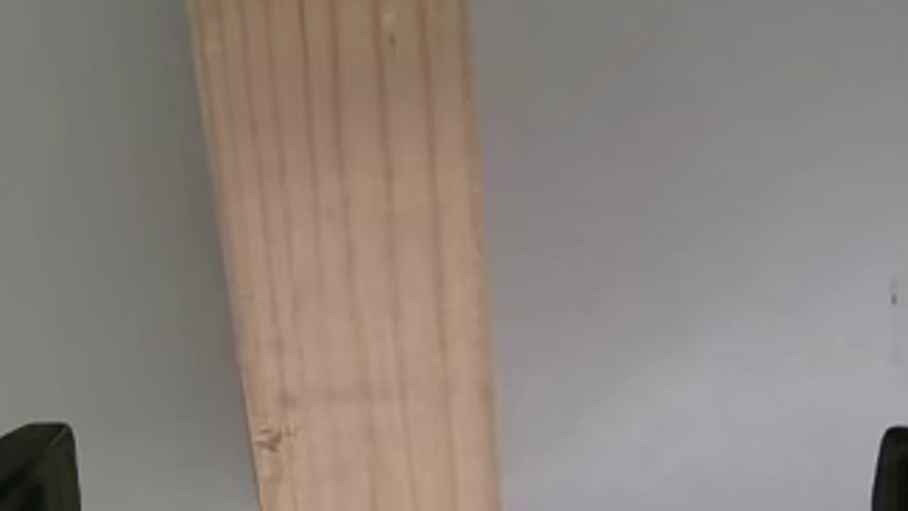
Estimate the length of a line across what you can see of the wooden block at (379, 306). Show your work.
Real size ≈ 3.5 cm
Endpoints: (235, 318), (485, 299)
Apparent size = √((485 − 235)² + (318 − 299)²) = 251 px
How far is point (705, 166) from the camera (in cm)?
20.9
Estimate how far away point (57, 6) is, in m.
0.194
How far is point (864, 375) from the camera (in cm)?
22.7
